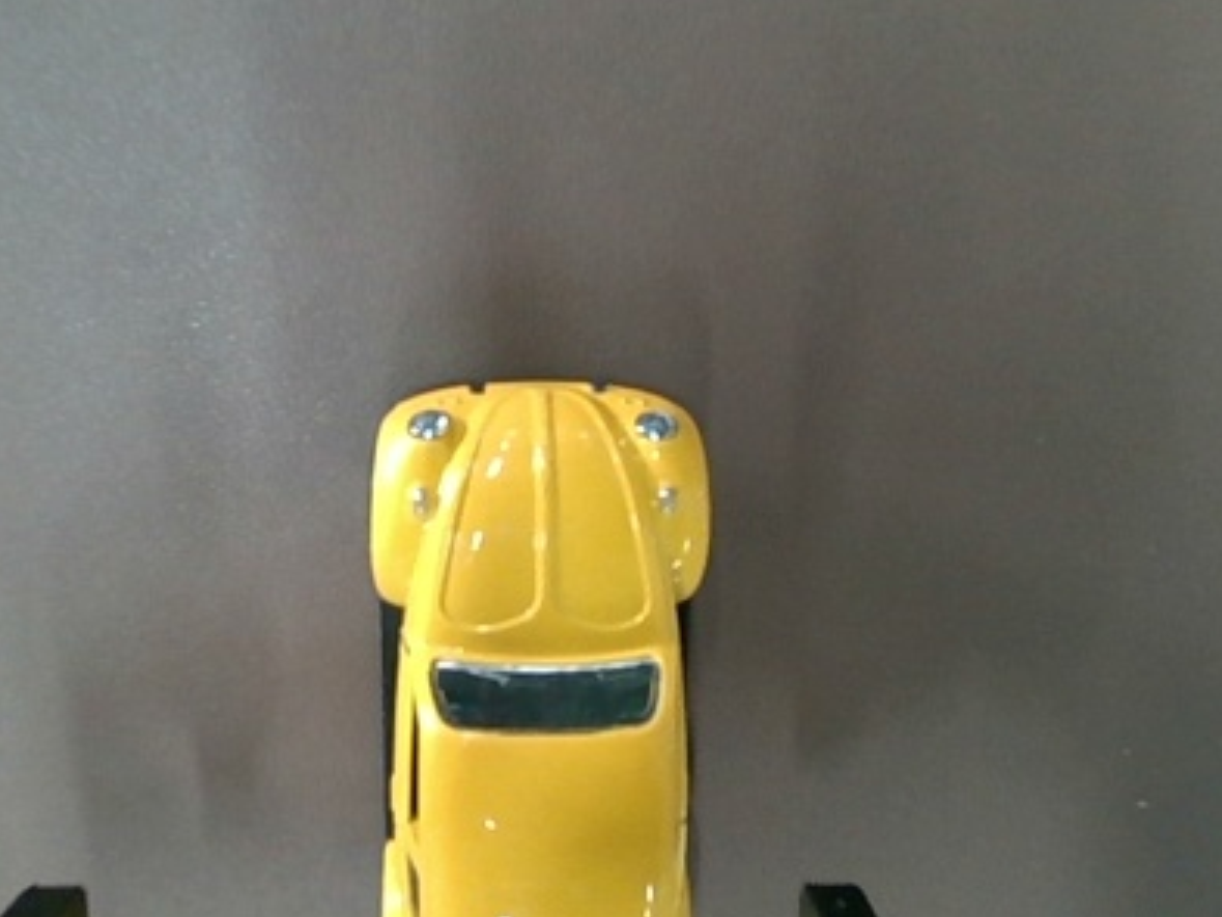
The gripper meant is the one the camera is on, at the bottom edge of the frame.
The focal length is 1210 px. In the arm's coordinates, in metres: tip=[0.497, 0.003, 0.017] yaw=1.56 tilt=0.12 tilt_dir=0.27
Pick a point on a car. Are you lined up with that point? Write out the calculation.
Car: at (539, 722)
Where the gripper would land: (447, 907)
Offset right in the image ≈ 0.013 m
Offset up in the image ≈ 0.029 m
Image right, in the arm's axes = (cos(yaw), sin(yaw)) = (cos(1.56), sin(1.56)) = (0.011, 1.000)
Image up, in the arm's axes = (-sin(yaw), cos(yaw)) = (-1.000, 0.011)
Move = offset right * image right + offset up * image up = 0.013 * (0.011, 1.000) + 0.029 * (-1.000, 0.011) = (-0.029, 0.013) m
Target = tip + move = (0.497, 0.003) + (-0.029, 0.013) = (0.468, 0.016) m
Distance to move = sqrt((-0.029)^2 + 0.013^2) = 0.032 m
Lined up (within 0.02 m)? 0.032 >= 0.02, so no
